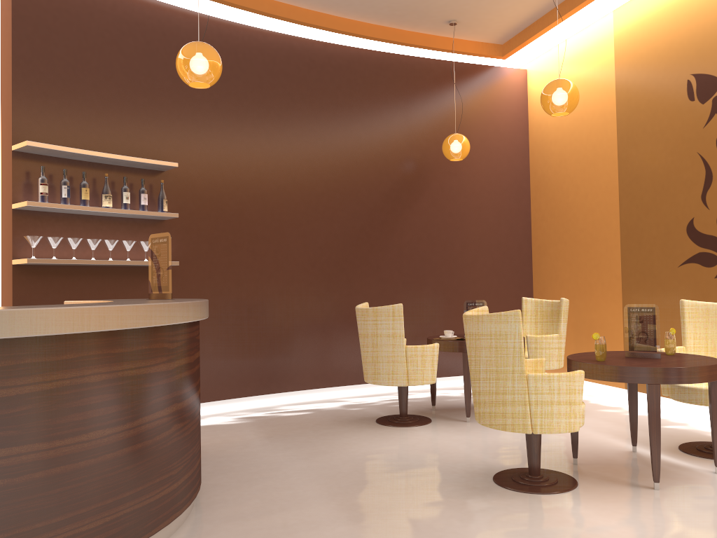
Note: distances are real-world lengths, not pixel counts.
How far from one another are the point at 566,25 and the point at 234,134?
12.1ft

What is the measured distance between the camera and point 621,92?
6.13m

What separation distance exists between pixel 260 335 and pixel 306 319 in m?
0.53

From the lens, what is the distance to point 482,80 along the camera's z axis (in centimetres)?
746

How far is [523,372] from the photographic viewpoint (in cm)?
331

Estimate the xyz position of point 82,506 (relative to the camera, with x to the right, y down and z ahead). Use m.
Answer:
(-1.06, 0.91, 2.38)

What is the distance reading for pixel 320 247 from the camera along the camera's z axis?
6.57m

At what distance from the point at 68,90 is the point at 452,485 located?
424 cm

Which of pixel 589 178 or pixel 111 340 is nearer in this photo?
pixel 111 340

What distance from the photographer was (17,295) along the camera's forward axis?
15.4 feet

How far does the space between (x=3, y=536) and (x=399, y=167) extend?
18.2 feet

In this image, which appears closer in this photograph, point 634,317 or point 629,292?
point 634,317

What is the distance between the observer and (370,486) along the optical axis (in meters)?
3.59

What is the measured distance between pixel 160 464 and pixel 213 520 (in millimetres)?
527

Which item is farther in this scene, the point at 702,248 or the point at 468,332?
the point at 702,248

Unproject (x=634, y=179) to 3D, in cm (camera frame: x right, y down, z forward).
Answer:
(265, -86, 597)

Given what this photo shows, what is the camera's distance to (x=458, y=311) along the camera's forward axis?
724 centimetres

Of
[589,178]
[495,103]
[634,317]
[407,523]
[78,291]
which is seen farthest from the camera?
[495,103]

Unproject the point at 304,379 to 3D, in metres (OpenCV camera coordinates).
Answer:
(-0.55, 1.14, 6.43)

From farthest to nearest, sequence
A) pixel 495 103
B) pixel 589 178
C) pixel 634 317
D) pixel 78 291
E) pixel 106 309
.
pixel 495 103 > pixel 589 178 > pixel 78 291 > pixel 634 317 > pixel 106 309

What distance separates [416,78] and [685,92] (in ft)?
9.43

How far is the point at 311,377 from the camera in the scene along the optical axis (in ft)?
21.2

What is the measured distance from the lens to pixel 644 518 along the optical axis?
9.92 ft
